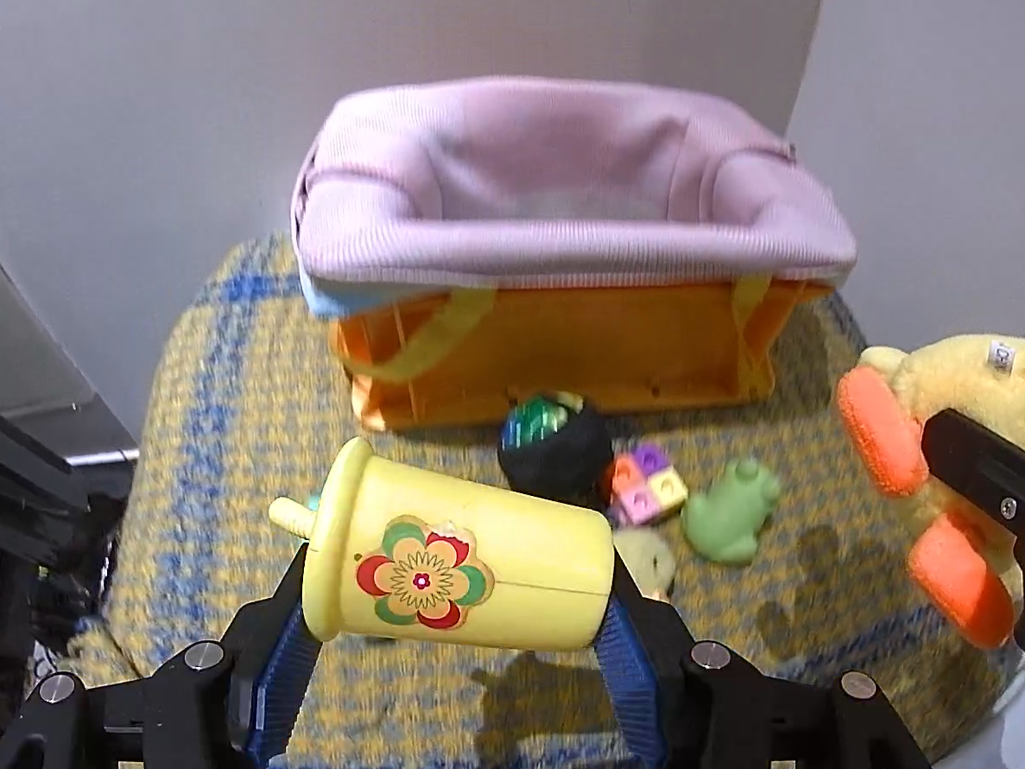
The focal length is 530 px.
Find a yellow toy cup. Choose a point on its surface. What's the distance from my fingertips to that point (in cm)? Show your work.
Where the fingertips would meet: pixel (451, 557), depth ≈ 13.1 cm
Yellow toy cup: pixel (410, 552), depth ≈ 8.9 cm
Forward = object depth - fingertip depth = 8.9 - 13.1 = -4.2 cm
Right of the fingertips ≈ -0.7 cm
Down from the fingertips ≈ -1.2 cm
Straight-line distance = √(forward² + right² + down²) = √((-4.2)² + (-0.7)² + (-1.2)²) = 4.4 cm
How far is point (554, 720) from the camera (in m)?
0.233
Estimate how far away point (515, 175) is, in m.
0.348
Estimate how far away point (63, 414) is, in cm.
69.7
